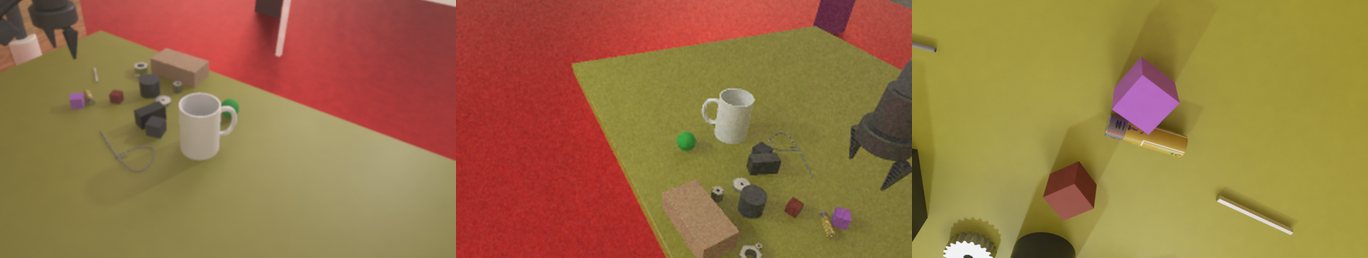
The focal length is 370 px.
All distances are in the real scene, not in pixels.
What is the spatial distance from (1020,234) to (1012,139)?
8.8 cm

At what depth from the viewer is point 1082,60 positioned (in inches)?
8.36

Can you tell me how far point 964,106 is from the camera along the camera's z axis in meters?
0.226

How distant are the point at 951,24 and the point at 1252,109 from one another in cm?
17.8

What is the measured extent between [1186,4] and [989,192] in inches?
7.19

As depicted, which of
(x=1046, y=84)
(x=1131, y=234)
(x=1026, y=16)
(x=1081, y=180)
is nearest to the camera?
(x=1026, y=16)

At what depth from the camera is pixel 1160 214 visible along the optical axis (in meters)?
0.277

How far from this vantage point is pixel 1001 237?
0.286 m

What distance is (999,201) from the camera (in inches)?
10.51

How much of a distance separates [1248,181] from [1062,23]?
162 mm

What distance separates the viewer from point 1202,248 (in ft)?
0.975

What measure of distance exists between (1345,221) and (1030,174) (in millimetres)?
235

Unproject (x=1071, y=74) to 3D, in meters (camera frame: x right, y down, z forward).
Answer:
(-0.040, -0.031, 0.217)

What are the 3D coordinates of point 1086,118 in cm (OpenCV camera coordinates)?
(-3.3, -0.7, 23.2)

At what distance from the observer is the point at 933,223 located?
277mm

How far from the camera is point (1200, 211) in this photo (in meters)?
0.276

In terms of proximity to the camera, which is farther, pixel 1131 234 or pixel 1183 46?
pixel 1131 234

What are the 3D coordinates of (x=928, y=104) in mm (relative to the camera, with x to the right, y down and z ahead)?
(-127, -15, 225)

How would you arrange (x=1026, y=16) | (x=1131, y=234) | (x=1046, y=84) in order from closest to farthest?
(x=1026, y=16) < (x=1046, y=84) < (x=1131, y=234)

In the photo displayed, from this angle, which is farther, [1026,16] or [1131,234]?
[1131,234]

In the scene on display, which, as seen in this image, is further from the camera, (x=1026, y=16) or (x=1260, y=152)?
(x=1260, y=152)

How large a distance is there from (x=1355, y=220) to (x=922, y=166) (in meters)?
0.313

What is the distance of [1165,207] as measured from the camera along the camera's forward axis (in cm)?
27.3
